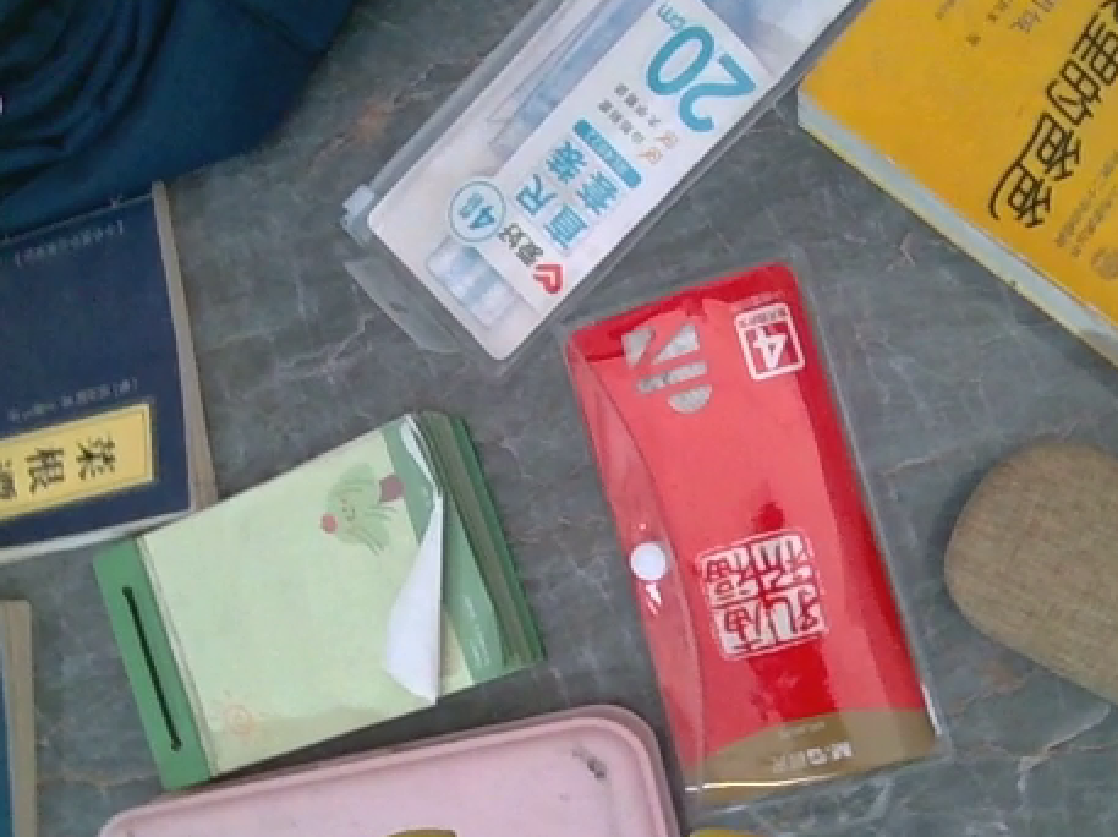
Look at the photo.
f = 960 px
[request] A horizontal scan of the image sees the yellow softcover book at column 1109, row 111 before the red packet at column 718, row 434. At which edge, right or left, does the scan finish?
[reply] left
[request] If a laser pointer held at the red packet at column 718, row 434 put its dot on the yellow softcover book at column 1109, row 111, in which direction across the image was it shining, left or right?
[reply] right
